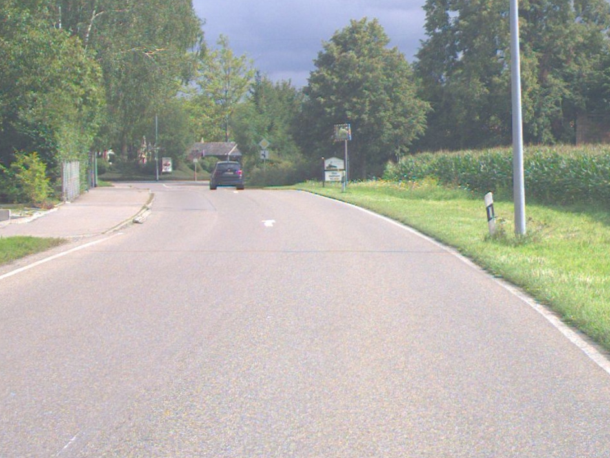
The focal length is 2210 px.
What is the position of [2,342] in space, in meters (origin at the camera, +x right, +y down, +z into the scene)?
(-2.54, 0.95, 18.76)

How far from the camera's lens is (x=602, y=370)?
15610 millimetres

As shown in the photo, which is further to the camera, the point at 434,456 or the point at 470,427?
the point at 470,427

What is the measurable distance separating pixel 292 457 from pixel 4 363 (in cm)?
576

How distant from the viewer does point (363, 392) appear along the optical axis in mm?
13996

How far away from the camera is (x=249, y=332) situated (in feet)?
62.3

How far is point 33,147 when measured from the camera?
78050mm

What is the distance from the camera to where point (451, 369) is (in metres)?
15.6

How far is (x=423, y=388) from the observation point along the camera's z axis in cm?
1436

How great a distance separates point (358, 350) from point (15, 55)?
5444 centimetres

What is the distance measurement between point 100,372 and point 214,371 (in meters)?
0.81

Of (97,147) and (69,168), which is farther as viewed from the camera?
(97,147)

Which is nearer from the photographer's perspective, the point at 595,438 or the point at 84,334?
the point at 595,438

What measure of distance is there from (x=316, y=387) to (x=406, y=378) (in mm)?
896

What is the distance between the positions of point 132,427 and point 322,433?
1111 millimetres

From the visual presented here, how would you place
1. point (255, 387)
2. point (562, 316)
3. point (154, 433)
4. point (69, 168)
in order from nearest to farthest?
point (154, 433) → point (255, 387) → point (562, 316) → point (69, 168)

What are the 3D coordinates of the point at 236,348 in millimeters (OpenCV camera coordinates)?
(-541, 933, 17521)

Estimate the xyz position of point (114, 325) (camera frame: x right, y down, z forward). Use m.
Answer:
(-1.72, 0.86, 19.98)

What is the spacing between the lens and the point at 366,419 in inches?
497

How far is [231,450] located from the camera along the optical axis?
11352mm

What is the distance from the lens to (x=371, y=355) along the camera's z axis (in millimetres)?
16758

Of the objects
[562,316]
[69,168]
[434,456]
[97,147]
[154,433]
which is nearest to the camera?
[434,456]

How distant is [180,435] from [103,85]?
65.5 m
